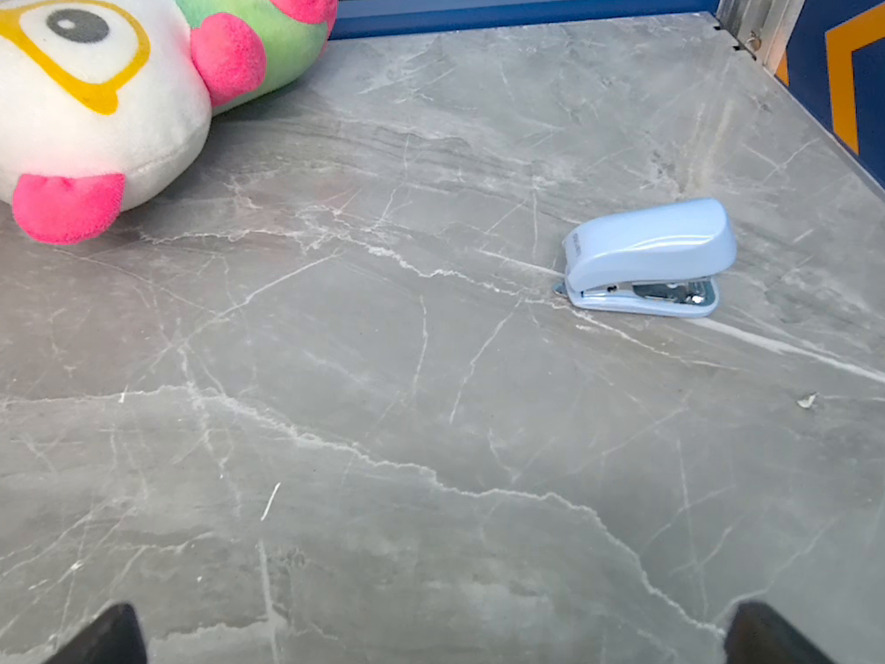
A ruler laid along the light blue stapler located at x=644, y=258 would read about 5.9 cm.
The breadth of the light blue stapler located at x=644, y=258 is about 3.8 cm.
